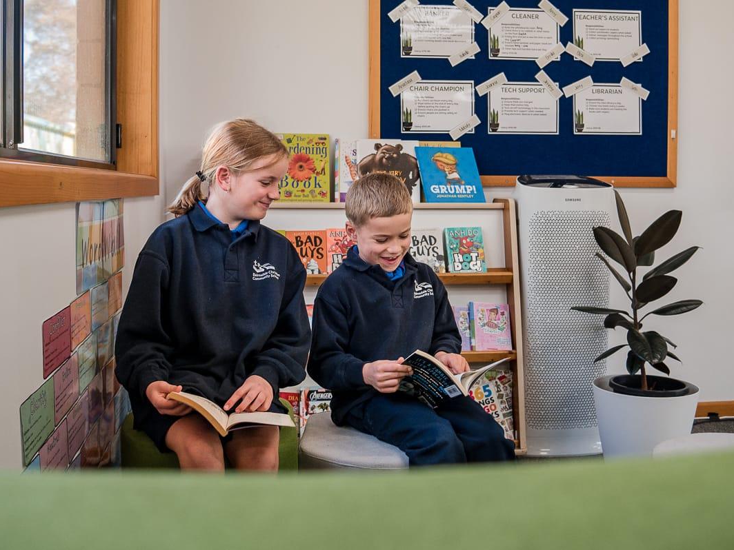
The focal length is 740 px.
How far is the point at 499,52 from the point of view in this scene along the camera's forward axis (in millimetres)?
3273

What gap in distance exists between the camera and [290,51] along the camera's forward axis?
3143 millimetres

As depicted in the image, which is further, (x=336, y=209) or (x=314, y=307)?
(x=336, y=209)

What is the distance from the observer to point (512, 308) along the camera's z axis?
9.80ft

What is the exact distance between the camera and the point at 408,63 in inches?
127

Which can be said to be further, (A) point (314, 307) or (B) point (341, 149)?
(B) point (341, 149)

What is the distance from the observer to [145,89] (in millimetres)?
2598

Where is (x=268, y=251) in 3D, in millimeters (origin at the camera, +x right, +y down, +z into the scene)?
(-249, -60, 1865)

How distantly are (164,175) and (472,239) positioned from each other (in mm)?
1285

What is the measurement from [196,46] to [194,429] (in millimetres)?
2010

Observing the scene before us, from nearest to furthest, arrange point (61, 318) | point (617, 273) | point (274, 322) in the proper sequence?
1. point (61, 318)
2. point (274, 322)
3. point (617, 273)

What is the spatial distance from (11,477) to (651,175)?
11.3ft

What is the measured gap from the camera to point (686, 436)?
5.48 feet

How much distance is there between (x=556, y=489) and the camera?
265 mm

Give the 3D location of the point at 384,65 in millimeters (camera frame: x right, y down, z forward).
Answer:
(76, -903, 3193)

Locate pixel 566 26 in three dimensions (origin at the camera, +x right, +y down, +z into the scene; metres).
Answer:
(0.89, -1.11, 3.29)

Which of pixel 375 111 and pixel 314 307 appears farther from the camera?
pixel 375 111

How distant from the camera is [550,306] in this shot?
2931 mm

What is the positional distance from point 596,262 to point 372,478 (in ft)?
9.31

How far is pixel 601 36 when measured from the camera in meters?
3.31

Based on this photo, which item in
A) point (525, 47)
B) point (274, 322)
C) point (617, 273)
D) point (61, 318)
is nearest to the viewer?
point (61, 318)

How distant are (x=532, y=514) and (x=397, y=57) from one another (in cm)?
312

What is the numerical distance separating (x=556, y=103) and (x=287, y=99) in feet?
3.92
